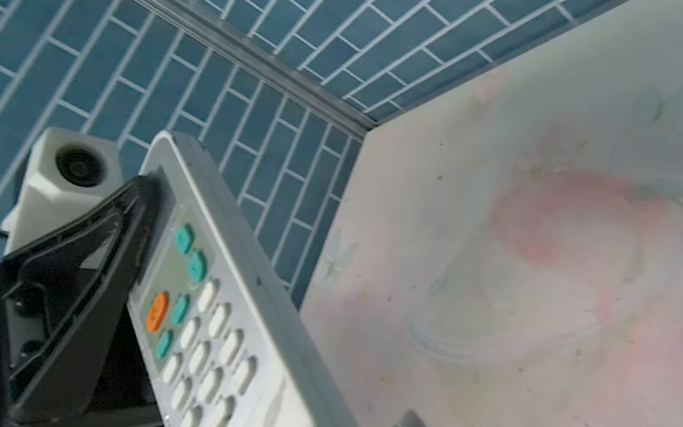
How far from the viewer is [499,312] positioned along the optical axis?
0.361m

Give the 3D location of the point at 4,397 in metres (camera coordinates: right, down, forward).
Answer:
(-0.116, 0.061, 0.199)

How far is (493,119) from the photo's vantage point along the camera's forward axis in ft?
1.591

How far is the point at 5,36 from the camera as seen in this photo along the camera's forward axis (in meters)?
0.686

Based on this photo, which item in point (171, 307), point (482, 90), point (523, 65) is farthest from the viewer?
point (482, 90)

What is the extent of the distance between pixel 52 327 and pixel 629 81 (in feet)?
1.240

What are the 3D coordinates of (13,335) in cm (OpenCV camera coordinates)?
(-11.6, 4.2, 20.5)

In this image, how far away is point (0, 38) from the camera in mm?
684

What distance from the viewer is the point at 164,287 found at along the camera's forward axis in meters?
0.175

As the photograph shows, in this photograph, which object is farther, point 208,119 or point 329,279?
point 208,119

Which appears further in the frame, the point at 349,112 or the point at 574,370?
the point at 349,112

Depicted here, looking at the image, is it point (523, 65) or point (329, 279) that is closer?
point (523, 65)

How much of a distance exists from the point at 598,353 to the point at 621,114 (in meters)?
0.172

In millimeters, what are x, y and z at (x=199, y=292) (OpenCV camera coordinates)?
(-40, 22, 156)

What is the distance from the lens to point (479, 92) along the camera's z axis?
0.537 meters

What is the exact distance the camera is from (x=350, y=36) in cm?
65.9

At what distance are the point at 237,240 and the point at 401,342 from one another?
0.343m

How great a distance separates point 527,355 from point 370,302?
0.816 feet

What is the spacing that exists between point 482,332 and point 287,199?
19.63 inches

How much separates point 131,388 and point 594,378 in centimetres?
24.0

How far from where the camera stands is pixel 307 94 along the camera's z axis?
82.0 centimetres

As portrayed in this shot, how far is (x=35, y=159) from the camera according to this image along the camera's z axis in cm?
26.7

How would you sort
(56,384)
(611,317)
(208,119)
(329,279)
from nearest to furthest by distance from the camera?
(56,384), (611,317), (329,279), (208,119)
